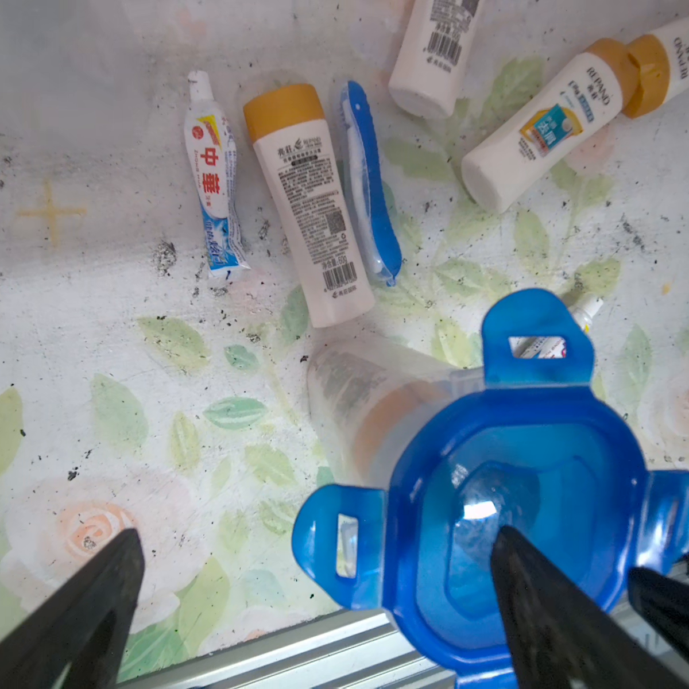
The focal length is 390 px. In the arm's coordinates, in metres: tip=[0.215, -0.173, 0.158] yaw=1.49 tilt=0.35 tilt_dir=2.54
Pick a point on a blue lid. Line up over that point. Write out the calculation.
Blue lid: at (527, 457)
Going straight down, the gripper lands at: (318, 534)
Offset right in the image ~ 0.057 m
Offset up in the image ~ 0.018 m
Image right, in the arm's axes = (cos(yaw), sin(yaw)) = (cos(1.49), sin(1.49)) = (0.081, 0.997)
Image up, in the arm's axes = (-sin(yaw), cos(yaw)) = (-0.997, 0.081)
Move = offset right * image right + offset up * image up = 0.057 * (0.081, 0.997) + 0.018 * (-0.997, 0.081) = (-0.013, 0.058) m
Goal = tip + move = (0.215, -0.173) + (-0.013, 0.058) = (0.202, -0.115) m
Distance to move = sqrt((-0.013)**2 + 0.058**2) = 0.059 m
Lined up to begin with (within 0.02 m)? 0.059 >= 0.02, so no
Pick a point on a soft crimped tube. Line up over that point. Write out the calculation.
Soft crimped tube: at (209, 142)
Going straight down, the gripper lands at: (318, 534)
Offset right in the image ~ -0.034 m
Offset up in the image ~ 0.126 m
Image right, in the arm's axes = (cos(yaw), sin(yaw)) = (cos(1.49), sin(1.49)) = (0.081, 0.997)
Image up, in the arm's axes = (-sin(yaw), cos(yaw)) = (-0.997, 0.081)
Move = offset right * image right + offset up * image up = -0.034 * (0.081, 0.997) + 0.126 * (-0.997, 0.081) = (-0.128, -0.024) m
Goal = tip + move = (0.215, -0.173) + (-0.128, -0.024) = (0.087, -0.197) m
Distance to move = sqrt((-0.128)**2 + (-0.024)**2) = 0.130 m
Lined up to begin with (within 0.02 m)? 0.130 >= 0.02, so no
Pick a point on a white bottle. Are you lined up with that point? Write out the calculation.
White bottle: at (286, 123)
Going straight down, the gripper lands at: (318, 534)
Offset right in the image ~ 0.005 m, ignoring height (the point only appears left of the landing spot because of the viewpoint)
Offset up in the image ~ 0.133 m
Image right, in the arm's axes = (cos(yaw), sin(yaw)) = (cos(1.49), sin(1.49)) = (0.081, 0.997)
Image up, in the arm's axes = (-sin(yaw), cos(yaw)) = (-0.997, 0.081)
Move = offset right * image right + offset up * image up = 0.005 * (0.081, 0.997) + 0.133 * (-0.997, 0.081) = (-0.132, 0.016) m
Goal = tip + move = (0.215, -0.173) + (-0.132, 0.016) = (0.083, -0.157) m
Distance to move = sqrt((-0.132)**2 + 0.016**2) = 0.133 m
Lined up (within 0.02 m)? 0.133 >= 0.02, so no
